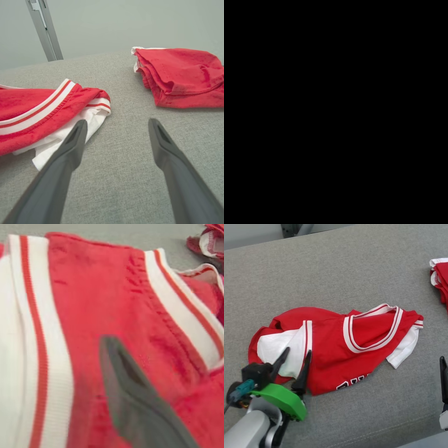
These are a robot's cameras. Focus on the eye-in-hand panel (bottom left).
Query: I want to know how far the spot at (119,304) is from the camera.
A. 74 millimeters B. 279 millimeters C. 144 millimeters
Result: C.
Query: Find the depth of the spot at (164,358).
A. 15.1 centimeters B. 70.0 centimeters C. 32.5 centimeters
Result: A.
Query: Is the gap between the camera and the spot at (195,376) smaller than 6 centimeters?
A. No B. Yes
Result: A.
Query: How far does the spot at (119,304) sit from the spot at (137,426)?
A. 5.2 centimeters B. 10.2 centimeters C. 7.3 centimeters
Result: C.
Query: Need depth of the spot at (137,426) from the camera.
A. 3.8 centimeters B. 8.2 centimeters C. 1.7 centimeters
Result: B.
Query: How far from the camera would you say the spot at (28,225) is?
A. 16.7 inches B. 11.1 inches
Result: B.
